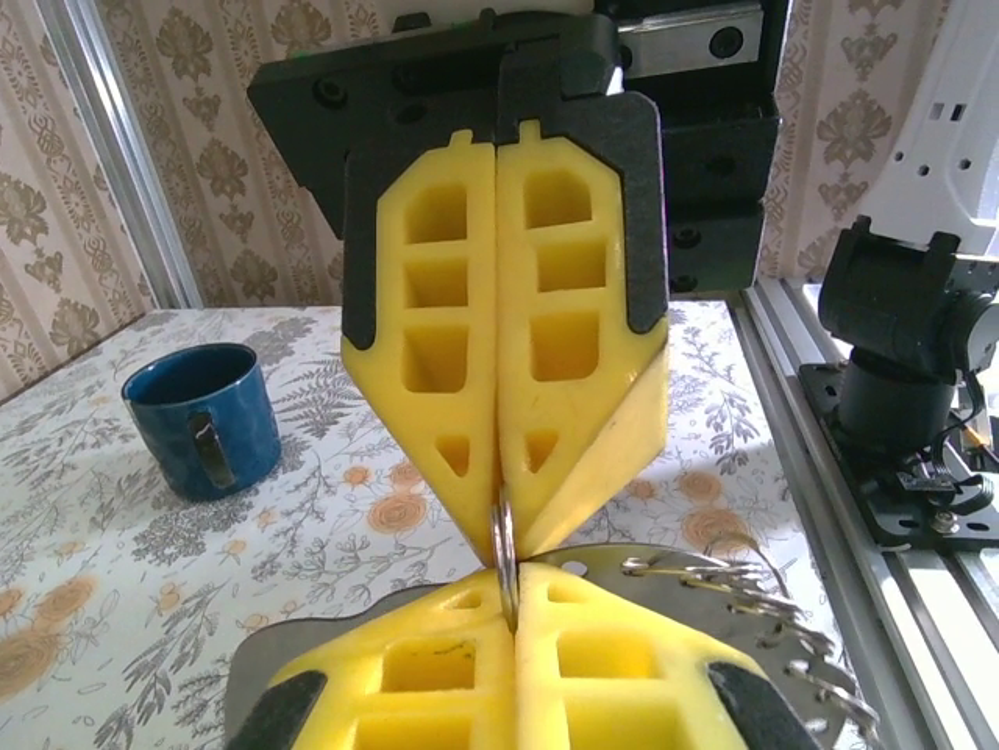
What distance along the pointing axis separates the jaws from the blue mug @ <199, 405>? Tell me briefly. Looking down the gripper's axis, the fingertips are behind the blue mug @ <199, 405> by 26.9 cm.
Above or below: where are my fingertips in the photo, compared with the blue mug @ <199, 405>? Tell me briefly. In the photo, the fingertips are below the blue mug @ <199, 405>.
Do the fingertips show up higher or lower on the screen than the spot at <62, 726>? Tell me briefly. The fingertips are higher in the image.
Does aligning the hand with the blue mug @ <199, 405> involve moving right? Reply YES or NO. NO
